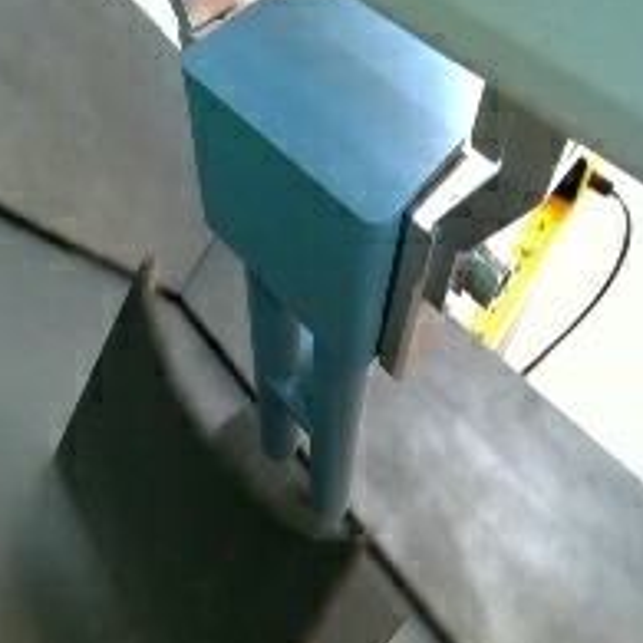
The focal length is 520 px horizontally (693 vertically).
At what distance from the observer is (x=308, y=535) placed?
146 millimetres

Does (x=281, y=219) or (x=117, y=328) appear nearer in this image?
(x=281, y=219)

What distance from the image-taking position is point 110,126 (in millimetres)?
443

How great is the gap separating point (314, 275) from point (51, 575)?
115mm

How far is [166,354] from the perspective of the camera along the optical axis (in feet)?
0.612

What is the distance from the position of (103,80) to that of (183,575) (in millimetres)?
383

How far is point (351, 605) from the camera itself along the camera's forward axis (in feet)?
0.754

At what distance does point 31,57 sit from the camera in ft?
1.253

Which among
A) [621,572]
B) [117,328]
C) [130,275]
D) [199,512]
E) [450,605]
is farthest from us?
[130,275]

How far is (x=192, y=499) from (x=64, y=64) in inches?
13.95

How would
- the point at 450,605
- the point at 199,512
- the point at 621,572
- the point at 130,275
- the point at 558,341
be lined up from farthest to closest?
1. the point at 558,341
2. the point at 130,275
3. the point at 621,572
4. the point at 450,605
5. the point at 199,512

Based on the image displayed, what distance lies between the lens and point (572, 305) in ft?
1.835

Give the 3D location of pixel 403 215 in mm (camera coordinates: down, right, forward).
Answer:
(-18, 18, 118)

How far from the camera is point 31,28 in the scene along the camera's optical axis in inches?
15.15

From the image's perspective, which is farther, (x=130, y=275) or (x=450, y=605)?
(x=130, y=275)

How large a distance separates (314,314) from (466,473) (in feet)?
0.992

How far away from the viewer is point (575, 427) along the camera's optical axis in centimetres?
44.3

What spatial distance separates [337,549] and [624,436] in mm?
465

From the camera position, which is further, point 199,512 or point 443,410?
point 443,410

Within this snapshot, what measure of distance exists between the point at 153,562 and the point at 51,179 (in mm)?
300

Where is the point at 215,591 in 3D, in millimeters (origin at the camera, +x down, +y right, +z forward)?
(64, -33, 157)

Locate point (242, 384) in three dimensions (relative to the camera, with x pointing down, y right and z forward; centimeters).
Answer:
(4.1, -7.0, 44.8)

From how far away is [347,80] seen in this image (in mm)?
133
